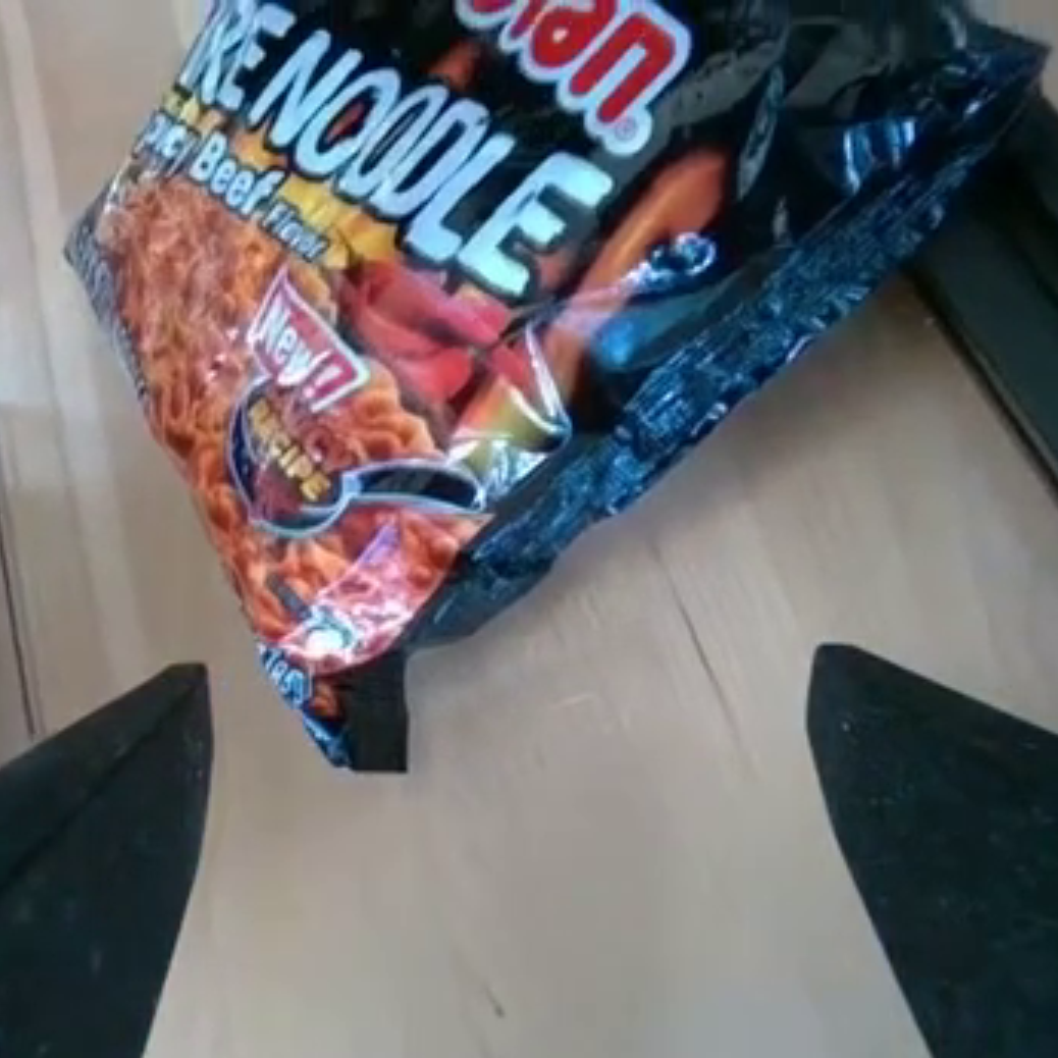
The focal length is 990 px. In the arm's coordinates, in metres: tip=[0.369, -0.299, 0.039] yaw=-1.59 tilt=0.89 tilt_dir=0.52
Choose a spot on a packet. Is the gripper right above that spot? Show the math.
Packet: pixel (478, 227)
Going straight down, the gripper lands at: (612, 760)
Offset right in the image ≈ 0.004 m
Offset up in the image ≈ 0.058 m
Image right, in the arm's axes = (cos(yaw), sin(yaw)) = (cos(-1.59), sin(-1.59)) = (-0.019, -1.000)
Image up, in the arm's axes = (-sin(yaw), cos(yaw)) = (1.000, -0.019)
Move = offset right · image right + offset up · image up = 0.004 · (-0.019, -1.000) + 0.058 · (1.000, -0.019) = (0.058, -0.005) m
New position = tip + move = (0.369, -0.299) + (0.058, -0.005) = (0.427, -0.304) m
Distance to move = √(0.058² + (-0.005)²) = 0.058 m
Lined up (within 0.02 m)? 0.058 ≥ 0.02, so no
